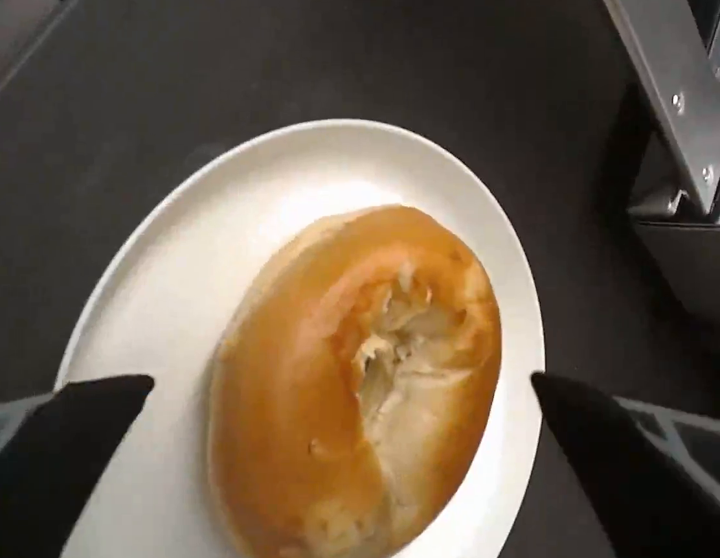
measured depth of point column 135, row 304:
0.157 meters
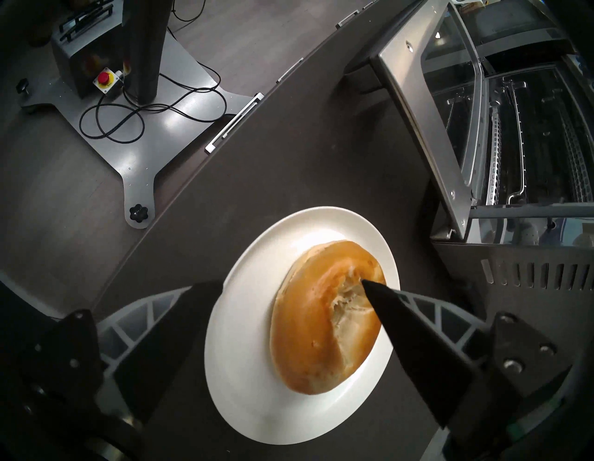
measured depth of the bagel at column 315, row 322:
0.128 meters
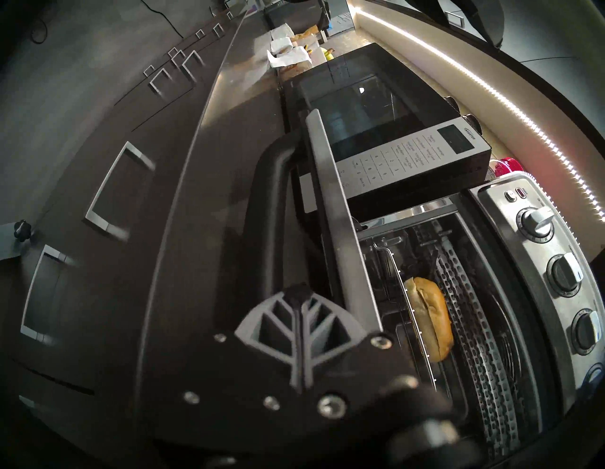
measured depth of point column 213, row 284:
0.134 meters
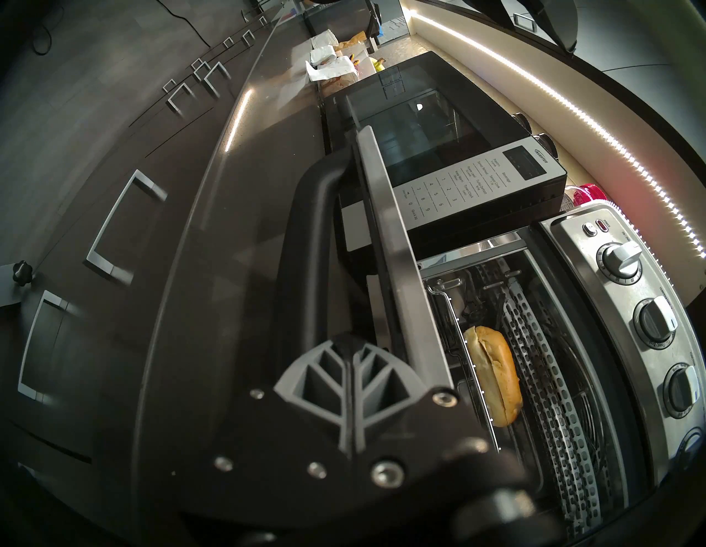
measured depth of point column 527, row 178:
0.297 meters
